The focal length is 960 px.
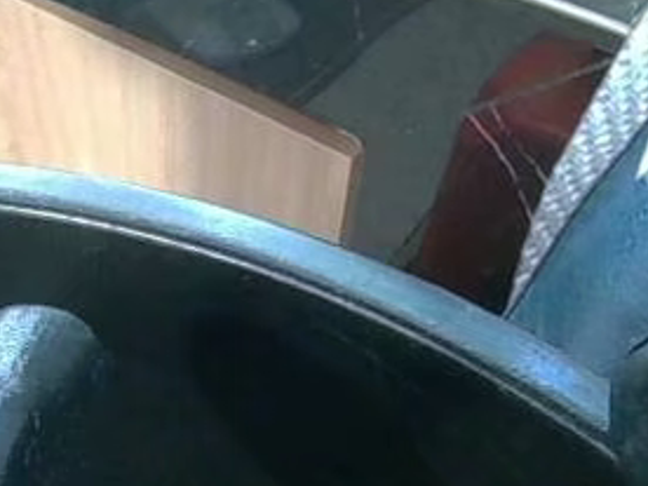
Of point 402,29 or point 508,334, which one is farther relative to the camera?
point 402,29

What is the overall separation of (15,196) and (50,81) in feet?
1.491

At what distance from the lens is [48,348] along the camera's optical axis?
92 mm

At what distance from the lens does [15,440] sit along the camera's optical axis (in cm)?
7.2

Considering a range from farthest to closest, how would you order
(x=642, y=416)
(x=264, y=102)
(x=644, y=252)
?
(x=264, y=102), (x=644, y=252), (x=642, y=416)

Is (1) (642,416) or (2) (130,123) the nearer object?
(1) (642,416)

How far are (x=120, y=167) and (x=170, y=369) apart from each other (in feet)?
1.456

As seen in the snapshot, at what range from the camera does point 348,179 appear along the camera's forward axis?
45.4 centimetres

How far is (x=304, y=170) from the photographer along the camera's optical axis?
47.0 centimetres

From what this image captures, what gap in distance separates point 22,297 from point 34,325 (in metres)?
0.044

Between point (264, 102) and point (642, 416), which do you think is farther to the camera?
point (264, 102)

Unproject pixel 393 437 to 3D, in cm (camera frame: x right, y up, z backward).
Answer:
(0.9, -2.7, -13.3)

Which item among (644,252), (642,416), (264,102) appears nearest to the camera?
(642,416)

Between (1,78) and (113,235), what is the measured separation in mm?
506

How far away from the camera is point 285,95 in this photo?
1.469 ft

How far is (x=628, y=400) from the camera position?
10.7 centimetres

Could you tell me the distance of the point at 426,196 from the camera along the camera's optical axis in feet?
1.419

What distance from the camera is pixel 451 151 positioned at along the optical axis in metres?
0.407

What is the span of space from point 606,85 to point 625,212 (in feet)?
0.135

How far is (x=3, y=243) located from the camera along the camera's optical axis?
0.445ft

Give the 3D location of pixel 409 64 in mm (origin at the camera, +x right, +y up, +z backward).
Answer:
(34, 72, -390)

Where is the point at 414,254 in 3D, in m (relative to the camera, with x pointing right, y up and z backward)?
(0.042, -0.006, -0.461)

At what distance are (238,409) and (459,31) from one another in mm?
255
